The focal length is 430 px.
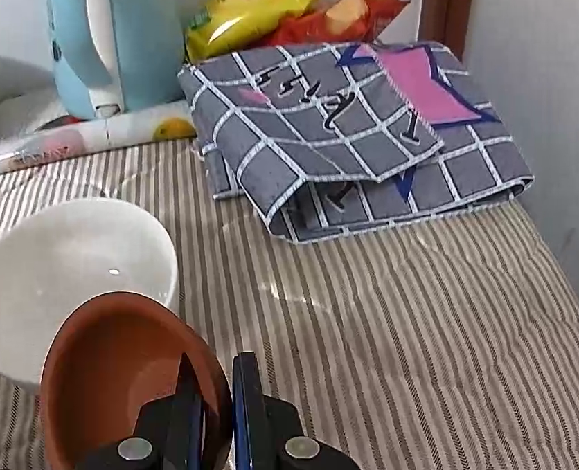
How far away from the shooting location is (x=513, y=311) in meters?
0.270

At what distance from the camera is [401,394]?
228mm

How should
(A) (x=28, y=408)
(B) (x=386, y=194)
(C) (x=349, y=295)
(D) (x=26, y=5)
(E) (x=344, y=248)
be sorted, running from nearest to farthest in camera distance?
(A) (x=28, y=408), (C) (x=349, y=295), (E) (x=344, y=248), (B) (x=386, y=194), (D) (x=26, y=5)

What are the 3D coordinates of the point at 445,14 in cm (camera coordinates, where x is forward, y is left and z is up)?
(52.4, -23.4, 31.3)

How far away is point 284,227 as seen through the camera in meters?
0.299

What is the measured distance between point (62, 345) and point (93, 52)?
0.894ft

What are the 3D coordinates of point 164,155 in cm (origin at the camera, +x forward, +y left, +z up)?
(36.5, 11.0, 7.2)

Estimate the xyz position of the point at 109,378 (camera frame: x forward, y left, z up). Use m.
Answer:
(0.117, 0.054, -0.044)

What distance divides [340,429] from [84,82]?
1.115 feet

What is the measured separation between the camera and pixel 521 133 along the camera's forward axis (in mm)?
472

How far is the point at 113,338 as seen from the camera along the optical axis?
0.384 feet

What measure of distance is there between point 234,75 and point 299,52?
0.060m

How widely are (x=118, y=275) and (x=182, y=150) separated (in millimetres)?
163

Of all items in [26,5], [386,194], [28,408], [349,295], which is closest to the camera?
[28,408]

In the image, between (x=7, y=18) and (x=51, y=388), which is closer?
(x=51, y=388)

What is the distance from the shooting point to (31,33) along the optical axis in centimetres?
42.5

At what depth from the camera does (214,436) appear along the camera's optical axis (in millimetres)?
93

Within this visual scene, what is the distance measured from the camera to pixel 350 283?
0.909 ft

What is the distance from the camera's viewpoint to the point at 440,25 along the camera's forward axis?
1.767ft

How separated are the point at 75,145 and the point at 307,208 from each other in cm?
21.8

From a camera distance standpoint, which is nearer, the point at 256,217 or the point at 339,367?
the point at 339,367

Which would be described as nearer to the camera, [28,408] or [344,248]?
[28,408]

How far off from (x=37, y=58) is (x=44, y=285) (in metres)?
0.384
